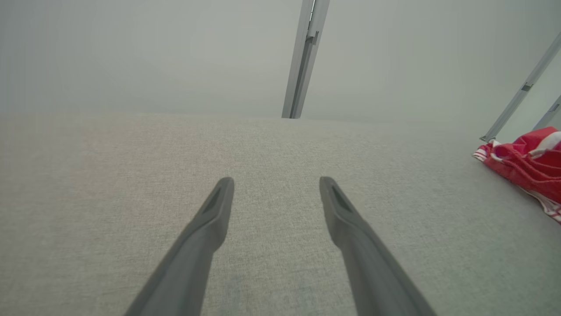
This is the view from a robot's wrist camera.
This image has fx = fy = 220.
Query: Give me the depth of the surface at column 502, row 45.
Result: About 26.9 inches.
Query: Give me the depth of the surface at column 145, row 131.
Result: About 11.1 inches.
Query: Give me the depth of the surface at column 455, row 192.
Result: About 10.6 inches.
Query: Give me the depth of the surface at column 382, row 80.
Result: About 26.3 inches.
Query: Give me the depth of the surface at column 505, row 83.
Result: About 31.3 inches.
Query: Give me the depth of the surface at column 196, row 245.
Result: About 2.8 inches.
